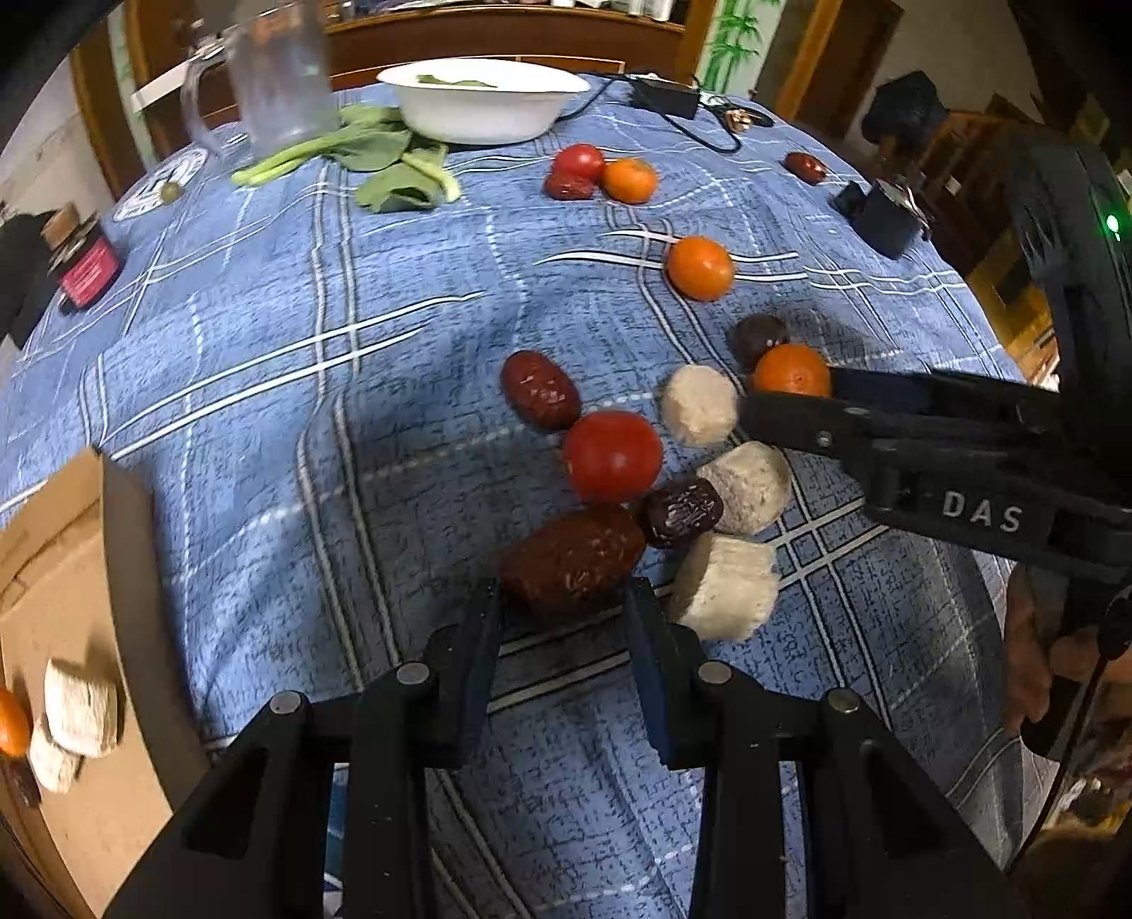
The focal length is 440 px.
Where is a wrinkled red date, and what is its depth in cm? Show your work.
Location: (544, 396)
Edge pixels: (517, 413), (561, 369)
Size in pixels = √((561 − 517)² + (413 − 369)²) = 62 px
Actual size ≈ 2.1 cm
Distance from the camera = focal length × actual size / size in pixels = 440 × 2.1 / 62 = 14.9 cm
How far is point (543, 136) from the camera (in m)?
0.254
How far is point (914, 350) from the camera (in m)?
0.209
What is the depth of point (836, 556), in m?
0.145
